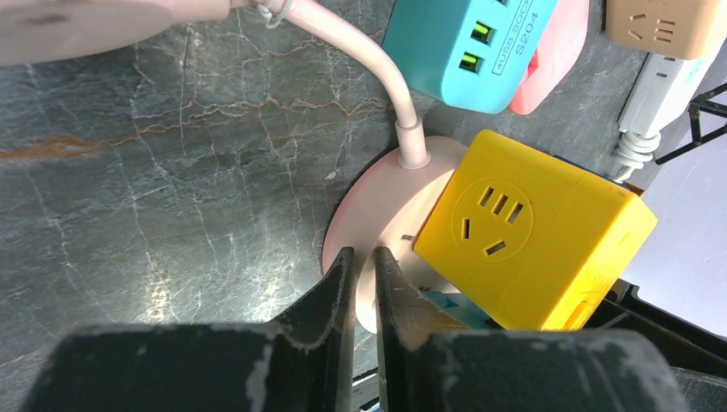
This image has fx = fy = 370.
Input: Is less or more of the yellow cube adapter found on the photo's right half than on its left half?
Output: more
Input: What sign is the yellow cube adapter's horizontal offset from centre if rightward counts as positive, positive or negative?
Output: positive
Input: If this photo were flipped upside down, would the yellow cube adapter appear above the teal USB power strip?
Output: yes
